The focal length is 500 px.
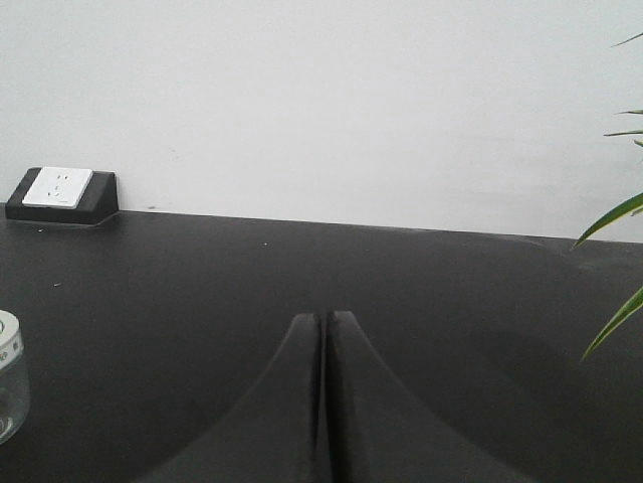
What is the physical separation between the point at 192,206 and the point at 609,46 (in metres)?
0.725

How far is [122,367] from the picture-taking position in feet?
1.470

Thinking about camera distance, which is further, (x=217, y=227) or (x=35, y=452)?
(x=217, y=227)

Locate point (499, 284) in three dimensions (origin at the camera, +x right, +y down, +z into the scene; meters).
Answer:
(0.239, 0.079, 0.669)

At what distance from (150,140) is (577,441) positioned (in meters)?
0.737

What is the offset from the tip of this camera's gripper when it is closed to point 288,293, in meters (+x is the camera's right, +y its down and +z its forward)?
(-0.040, 0.053, 0.485)

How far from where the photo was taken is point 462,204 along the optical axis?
863mm

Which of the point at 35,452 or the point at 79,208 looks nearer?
the point at 35,452

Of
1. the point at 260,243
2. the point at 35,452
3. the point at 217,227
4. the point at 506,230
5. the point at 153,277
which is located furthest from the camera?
the point at 506,230

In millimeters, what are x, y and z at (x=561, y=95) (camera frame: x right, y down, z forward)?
(383, -209, 799)

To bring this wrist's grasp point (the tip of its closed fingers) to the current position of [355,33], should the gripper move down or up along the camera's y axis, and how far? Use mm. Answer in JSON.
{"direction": "up", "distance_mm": 329}

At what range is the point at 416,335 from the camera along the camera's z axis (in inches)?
20.85

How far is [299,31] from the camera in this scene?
0.775 metres

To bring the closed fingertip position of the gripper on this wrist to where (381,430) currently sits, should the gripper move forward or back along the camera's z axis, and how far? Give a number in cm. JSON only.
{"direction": "back", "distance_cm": 5.1}

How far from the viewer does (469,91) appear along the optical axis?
0.799 meters

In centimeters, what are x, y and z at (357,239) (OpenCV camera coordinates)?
(5.7, 2.3, 79.5)

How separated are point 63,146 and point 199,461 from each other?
0.913 m

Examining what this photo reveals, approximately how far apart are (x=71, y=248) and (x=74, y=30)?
0.352 meters

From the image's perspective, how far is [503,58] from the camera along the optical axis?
78.1cm

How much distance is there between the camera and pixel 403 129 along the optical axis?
0.822 m

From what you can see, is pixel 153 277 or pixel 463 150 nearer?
pixel 153 277

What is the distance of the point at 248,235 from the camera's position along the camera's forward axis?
78.3cm

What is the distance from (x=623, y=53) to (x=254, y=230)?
0.642 metres

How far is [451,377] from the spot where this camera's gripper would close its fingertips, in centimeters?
37.7

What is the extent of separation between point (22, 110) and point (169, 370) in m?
0.623

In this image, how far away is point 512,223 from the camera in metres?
0.872

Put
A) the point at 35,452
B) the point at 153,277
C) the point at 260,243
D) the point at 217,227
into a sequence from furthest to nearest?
1. the point at 217,227
2. the point at 260,243
3. the point at 153,277
4. the point at 35,452
